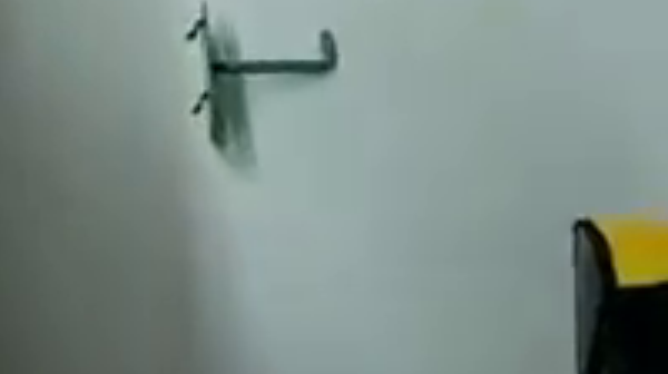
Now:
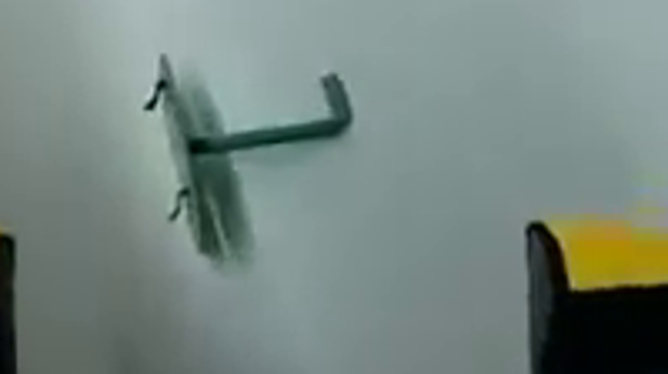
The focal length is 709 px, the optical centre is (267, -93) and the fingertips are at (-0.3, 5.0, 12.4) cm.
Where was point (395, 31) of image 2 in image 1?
[400, 17]
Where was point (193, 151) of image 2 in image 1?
[215, 70]
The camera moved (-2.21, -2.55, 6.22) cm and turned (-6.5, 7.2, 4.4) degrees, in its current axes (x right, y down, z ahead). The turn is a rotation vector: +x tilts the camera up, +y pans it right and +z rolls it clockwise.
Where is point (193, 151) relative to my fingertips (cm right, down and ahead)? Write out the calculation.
Match in image 1: (215, 70)
Lens distortion: small
Without the rotation = (215, 70) rotated by (6.5, -7.2, -4.4) degrees = (136, -4)
Parallax in y = -4 - 151 = -155 px
Pixels from centre = -4 - (-93) = 89 px
Depth = (focal length · move down - pixels from centre · move ahead) / parallax = (709 · (-2.55) - 89 · 6.22) / (-155) = (-1807.95 - 553.58) / (-155) = -2361.53 / (-155) = 15.2 cm
Right of the camera ≈ -1.7 cm
Down from the camera ≈ 5.5 cm
Offset = (right, down, depth) - fingertips = (-1.7, 5.5, 15.2) - (-0.3, 5.0, 12.4) = (-1.4, 0.5, 2.8) cm
Would closing now pinch that exact spot? no
